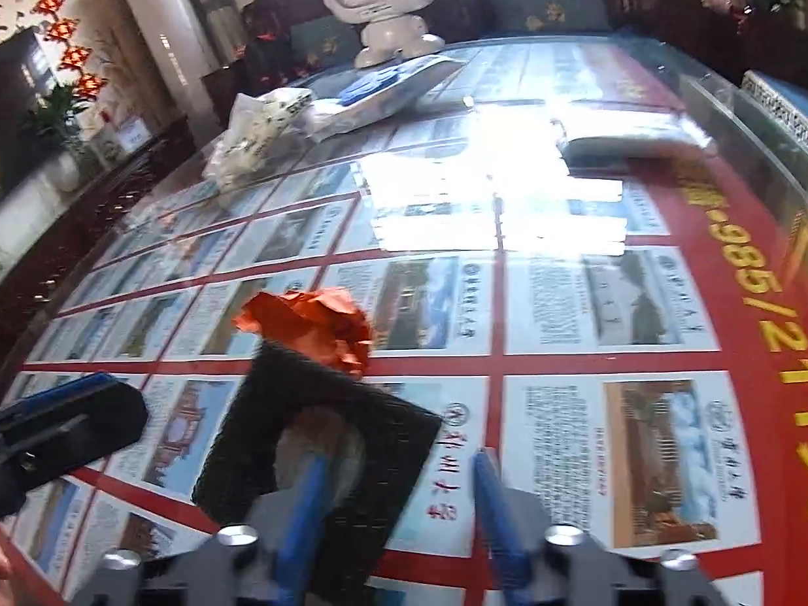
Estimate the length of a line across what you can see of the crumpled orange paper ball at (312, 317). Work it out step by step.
True span ≈ 5.2 cm
Edge pixels: (255, 294), (372, 343)
Span in pixels = sqrt((372 - 255)^2 + (343 - 294)^2) = 127 px
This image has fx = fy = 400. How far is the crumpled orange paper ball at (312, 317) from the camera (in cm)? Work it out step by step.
Distance from the camera = focal length * true span / span in pixels = 400 * 5.2 / 127 = 16.4 cm
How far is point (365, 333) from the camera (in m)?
0.162
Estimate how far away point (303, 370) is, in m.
0.121
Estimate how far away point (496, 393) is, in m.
0.152
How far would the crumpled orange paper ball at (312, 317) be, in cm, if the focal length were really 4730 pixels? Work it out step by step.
Distance from the camera = focal length * true span / span in pixels = 4730 * 5.2 / 127 = 193.7 cm
